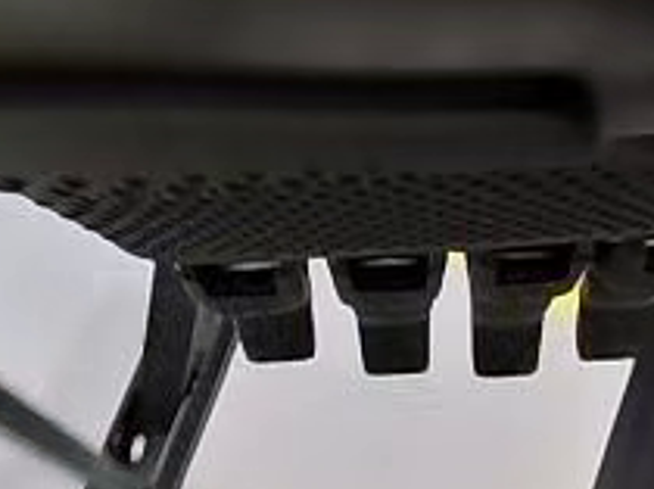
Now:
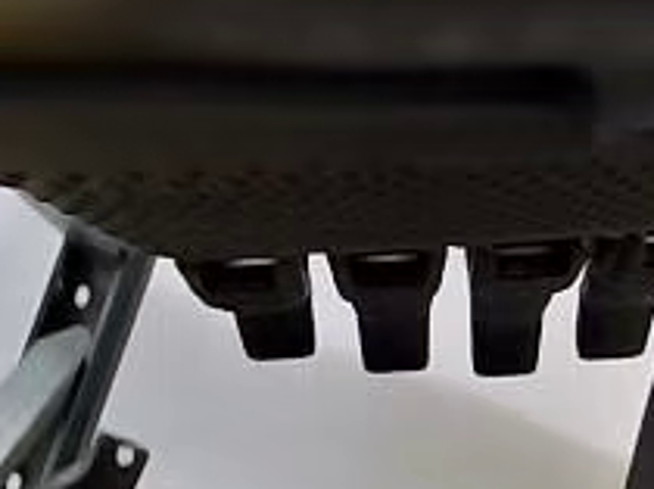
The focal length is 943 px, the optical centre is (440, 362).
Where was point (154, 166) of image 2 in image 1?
on the gripper
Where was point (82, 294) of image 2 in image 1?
out of view
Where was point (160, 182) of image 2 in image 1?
on the gripper
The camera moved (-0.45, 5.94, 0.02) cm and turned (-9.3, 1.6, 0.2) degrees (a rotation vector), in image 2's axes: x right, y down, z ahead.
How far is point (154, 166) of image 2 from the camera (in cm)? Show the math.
Same point in image 1: it moves with the camera, so can't triangulate
Depth: about 6.8 cm
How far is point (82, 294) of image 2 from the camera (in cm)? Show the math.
Same point in image 1: out of view, so can't triangulate
Depth: about 61.1 cm
